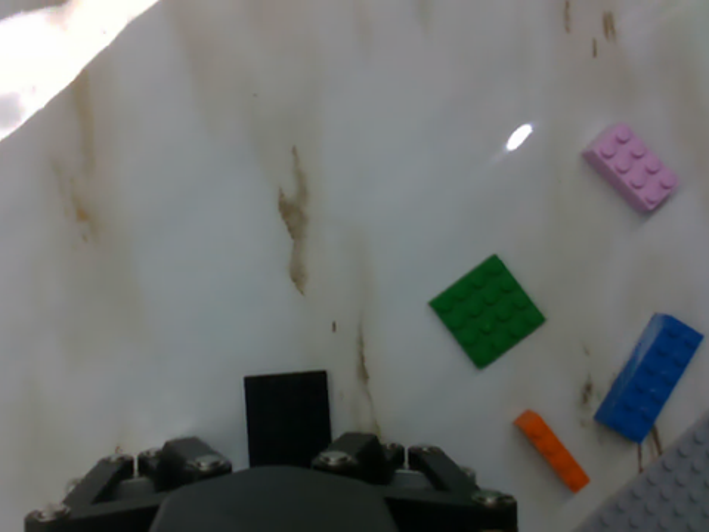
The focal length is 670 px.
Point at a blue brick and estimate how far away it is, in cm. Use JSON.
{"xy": [669, 340], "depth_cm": 25.4}
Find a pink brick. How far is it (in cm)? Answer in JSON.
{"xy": [616, 154], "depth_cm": 25.4}
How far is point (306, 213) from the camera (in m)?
0.260
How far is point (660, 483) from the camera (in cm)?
26.0
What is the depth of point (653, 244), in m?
0.263
